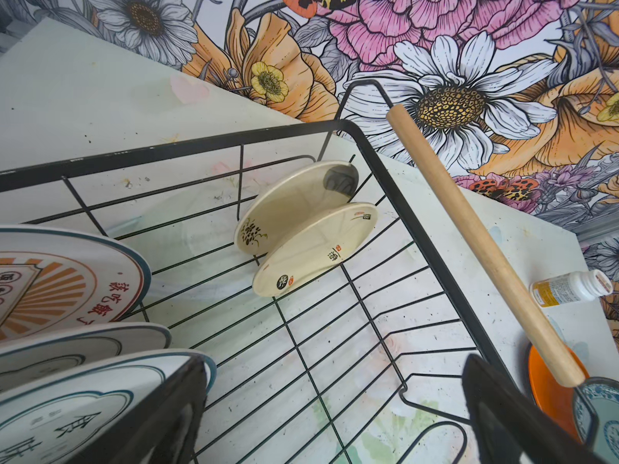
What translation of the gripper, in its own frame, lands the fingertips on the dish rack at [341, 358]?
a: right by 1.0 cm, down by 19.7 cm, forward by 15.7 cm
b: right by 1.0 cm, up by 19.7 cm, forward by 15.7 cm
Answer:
a
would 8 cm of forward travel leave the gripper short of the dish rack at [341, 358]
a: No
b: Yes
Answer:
b
